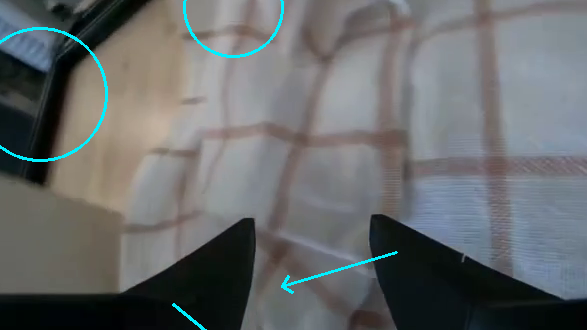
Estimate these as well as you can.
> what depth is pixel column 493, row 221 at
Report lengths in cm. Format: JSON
{"value_cm": 11.7}
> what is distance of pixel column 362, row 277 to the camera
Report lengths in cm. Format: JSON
{"value_cm": 13.4}
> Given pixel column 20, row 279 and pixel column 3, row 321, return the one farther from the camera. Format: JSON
{"value": "pixel column 20, row 279"}
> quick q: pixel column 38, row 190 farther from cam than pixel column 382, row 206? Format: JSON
{"value": true}
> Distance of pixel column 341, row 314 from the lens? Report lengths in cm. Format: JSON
{"value_cm": 13.7}
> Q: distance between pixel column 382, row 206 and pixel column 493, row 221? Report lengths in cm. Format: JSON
{"value_cm": 4.0}
